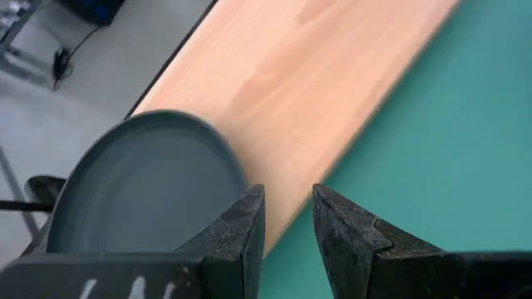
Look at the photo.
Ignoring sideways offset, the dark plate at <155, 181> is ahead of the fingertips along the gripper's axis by 12.5 centimetres.
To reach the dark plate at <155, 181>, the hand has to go left.
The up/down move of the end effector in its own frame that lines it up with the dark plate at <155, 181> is 5.4 centimetres down.
